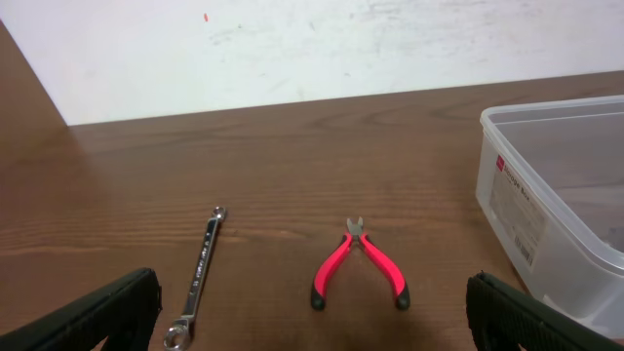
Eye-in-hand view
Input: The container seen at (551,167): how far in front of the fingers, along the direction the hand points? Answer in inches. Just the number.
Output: 9.3
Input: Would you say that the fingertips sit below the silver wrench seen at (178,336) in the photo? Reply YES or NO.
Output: NO
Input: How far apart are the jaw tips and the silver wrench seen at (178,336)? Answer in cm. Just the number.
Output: 21.1
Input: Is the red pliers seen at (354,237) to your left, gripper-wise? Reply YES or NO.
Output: NO
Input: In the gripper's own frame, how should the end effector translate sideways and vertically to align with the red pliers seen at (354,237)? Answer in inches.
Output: right by 1.5, down by 4.6
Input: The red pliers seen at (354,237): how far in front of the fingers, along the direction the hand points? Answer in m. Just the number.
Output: 0.181
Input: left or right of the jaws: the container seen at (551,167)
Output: right
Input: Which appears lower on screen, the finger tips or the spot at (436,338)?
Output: the spot at (436,338)
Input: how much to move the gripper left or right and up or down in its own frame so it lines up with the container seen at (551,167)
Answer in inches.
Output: right by 10.0, down by 2.6
